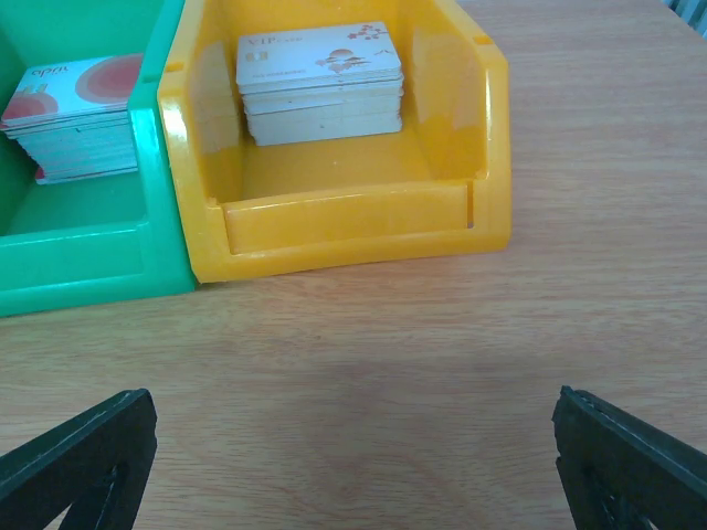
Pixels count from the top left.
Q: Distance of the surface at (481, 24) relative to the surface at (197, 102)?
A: Approximately 28.5 centimetres.
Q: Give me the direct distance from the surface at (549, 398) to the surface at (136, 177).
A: Best guess: 23.2 centimetres.
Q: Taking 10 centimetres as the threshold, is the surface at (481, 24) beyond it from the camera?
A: yes
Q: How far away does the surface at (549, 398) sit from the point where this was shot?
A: The surface at (549, 398) sits about 15.3 centimetres away.
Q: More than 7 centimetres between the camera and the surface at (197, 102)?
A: yes
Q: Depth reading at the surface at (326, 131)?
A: That's 24.6 centimetres.
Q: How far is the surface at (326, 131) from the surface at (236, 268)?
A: Estimated: 11.7 centimetres.
